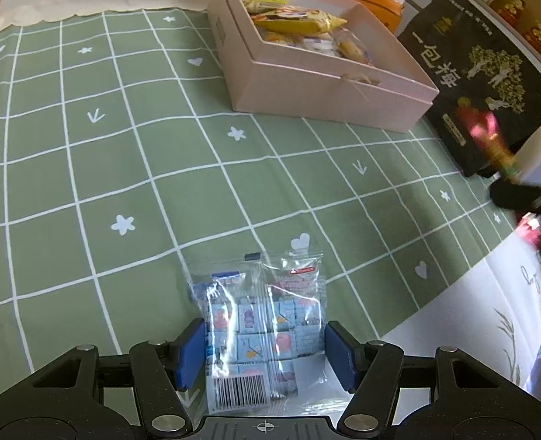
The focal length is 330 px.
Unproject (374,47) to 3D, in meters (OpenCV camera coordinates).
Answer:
(0.130, -0.217, 0.355)

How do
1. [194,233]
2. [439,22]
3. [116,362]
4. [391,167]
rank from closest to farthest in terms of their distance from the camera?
1. [116,362]
2. [194,233]
3. [391,167]
4. [439,22]

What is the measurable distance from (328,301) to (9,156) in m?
0.236

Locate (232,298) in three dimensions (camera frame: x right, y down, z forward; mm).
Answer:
(-17, 36, 148)

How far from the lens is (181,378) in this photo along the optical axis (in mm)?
94

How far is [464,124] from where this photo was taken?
33.0cm

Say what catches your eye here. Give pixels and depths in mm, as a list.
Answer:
- large black snack bag (482,83): 311 mm
- pink box (333,87): 255 mm

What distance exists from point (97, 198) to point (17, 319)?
85 millimetres

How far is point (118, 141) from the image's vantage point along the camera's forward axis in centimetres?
20.3

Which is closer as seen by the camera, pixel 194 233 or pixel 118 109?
pixel 194 233

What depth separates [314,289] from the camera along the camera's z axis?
0.508 feet

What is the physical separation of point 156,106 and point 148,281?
0.456 ft

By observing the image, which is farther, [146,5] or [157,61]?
[146,5]

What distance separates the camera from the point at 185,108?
238 millimetres

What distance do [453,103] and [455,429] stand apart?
0.394 meters

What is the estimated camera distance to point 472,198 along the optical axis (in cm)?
32.7

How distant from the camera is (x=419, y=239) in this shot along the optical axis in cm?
25.4

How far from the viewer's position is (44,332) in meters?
0.129
